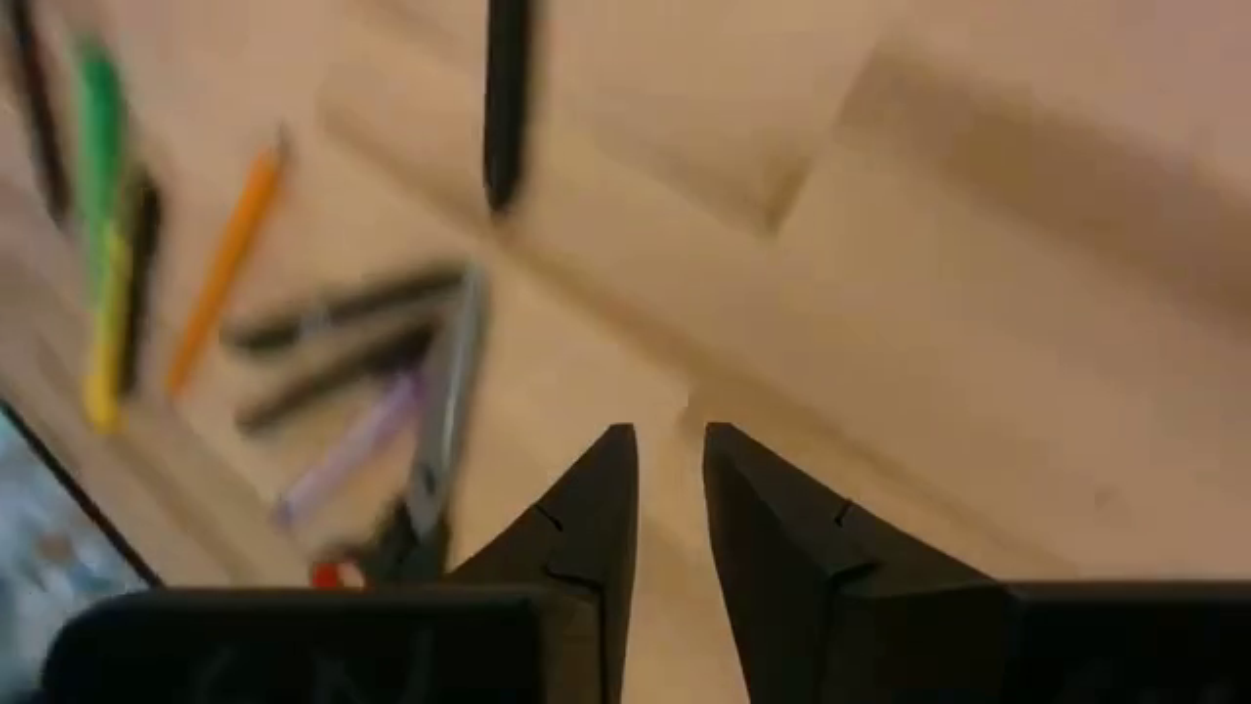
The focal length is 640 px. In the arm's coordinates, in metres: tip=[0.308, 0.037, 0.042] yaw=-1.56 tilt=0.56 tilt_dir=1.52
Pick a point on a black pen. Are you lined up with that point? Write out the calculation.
Black pen: pixel (505, 110)
Spot straight below the gripper: (792, 365)
Error right in the picture ≈ -0.080 m
Error up in the picture ≈ 0.059 m
Picture right, in the arm's axes = (cos(yaw), sin(yaw)) = (cos(-1.56), sin(-1.56)) = (0.011, -1.000)
Picture up, in the arm's axes = (-sin(yaw), cos(yaw)) = (1.000, 0.011)
Move = error right * picture right + error up * picture up = -0.080 * (0.011, -1.000) + 0.059 * (1.000, 0.011) = (0.058, 0.081) m
Goal = tip + move = (0.308, 0.037) + (0.058, 0.081) = (0.366, 0.118) m
Length of the move = sqrt(0.058^2 + 0.081^2) = 0.100 m
Lined up (within 0.02 m)? 0.100 >= 0.02, so no
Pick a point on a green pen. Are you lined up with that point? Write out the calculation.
Green pen: pixel (102, 104)
Spot straight below the gripper: (792, 365)
Error right in the picture ≈ -0.296 m
Error up in the picture ≈ 0.066 m
Picture right, in the arm's axes = (cos(yaw), sin(yaw)) = (cos(-1.56), sin(-1.56)) = (0.011, -1.000)
Picture up, in the arm's axes = (-sin(yaw), cos(yaw)) = (1.000, 0.011)
Move = error right * picture right + error up * picture up = -0.296 * (0.011, -1.000) + 0.066 * (1.000, 0.011) = (0.063, 0.297) m
Goal = tip + move = (0.308, 0.037) + (0.063, 0.297) = (0.371, 0.334) m
Length of the move = sqrt(0.063^2 + 0.297^2) = 0.304 m
Lined up (within 0.02 m)? 0.304 >= 0.02, so no
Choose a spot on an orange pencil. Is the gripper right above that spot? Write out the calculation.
Orange pencil: pixel (266, 167)
Spot straight below the gripper: (792, 365)
Error right in the picture ≈ -0.192 m
Error up in the picture ≈ 0.043 m
Picture right, in the arm's axes = (cos(yaw), sin(yaw)) = (cos(-1.56), sin(-1.56)) = (0.011, -1.000)
Picture up, in the arm's axes = (-sin(yaw), cos(yaw)) = (1.000, 0.011)
Move = error right * picture right + error up * picture up = -0.192 * (0.011, -1.000) + 0.043 * (1.000, 0.011) = (0.041, 0.192) m
Goal = tip + move = (0.308, 0.037) + (0.041, 0.192) = (0.349, 0.229) m
Length of the move = sqrt(0.041^2 + 0.192^2) = 0.196 m
Lined up (within 0.02 m)? 0.196 >= 0.02, so no
